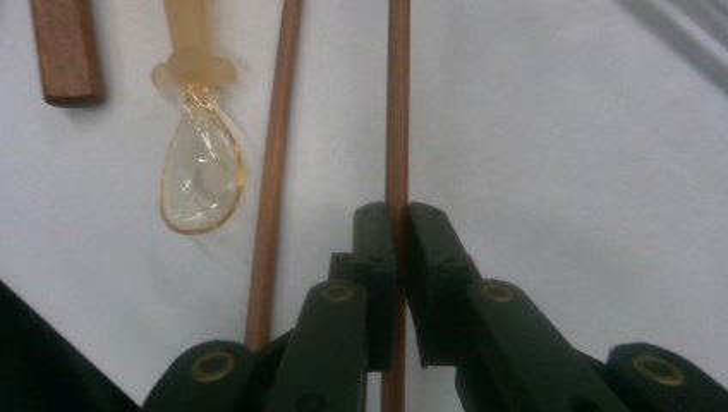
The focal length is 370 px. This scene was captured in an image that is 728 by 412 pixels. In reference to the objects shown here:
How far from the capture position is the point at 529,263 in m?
0.128

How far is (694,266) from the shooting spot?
126 millimetres

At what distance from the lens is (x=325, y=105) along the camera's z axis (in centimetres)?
13.0

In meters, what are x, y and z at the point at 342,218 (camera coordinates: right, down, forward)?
(-0.007, 0.004, 0.130)

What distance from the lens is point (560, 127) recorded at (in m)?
0.127

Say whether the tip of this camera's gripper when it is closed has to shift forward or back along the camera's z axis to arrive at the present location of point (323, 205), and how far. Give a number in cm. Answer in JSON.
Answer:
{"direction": "forward", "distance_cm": 1.8}

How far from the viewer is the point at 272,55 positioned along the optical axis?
130mm

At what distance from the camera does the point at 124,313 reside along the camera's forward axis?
13.3 centimetres

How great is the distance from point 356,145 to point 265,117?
33 millimetres

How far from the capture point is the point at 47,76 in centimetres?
12.0

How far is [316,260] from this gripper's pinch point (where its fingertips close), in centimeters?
3.3

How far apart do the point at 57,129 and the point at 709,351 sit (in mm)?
239

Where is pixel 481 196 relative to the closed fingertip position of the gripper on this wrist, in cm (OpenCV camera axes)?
(3.2, -1.0, 1.6)

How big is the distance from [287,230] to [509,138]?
0.272 feet

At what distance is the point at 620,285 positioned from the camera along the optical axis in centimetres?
12.7

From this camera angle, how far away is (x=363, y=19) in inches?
5.09

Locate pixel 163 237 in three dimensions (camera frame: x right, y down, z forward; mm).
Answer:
(-71, 11, 132)

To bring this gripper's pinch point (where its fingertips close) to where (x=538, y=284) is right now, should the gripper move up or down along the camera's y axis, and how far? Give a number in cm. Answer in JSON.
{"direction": "down", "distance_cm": 2.0}

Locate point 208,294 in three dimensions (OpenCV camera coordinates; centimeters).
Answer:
(-5.5, 3.1, 13.2)

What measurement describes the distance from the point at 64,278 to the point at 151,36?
0.302 feet

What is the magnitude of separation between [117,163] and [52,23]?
0.157 ft

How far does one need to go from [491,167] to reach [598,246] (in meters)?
0.045
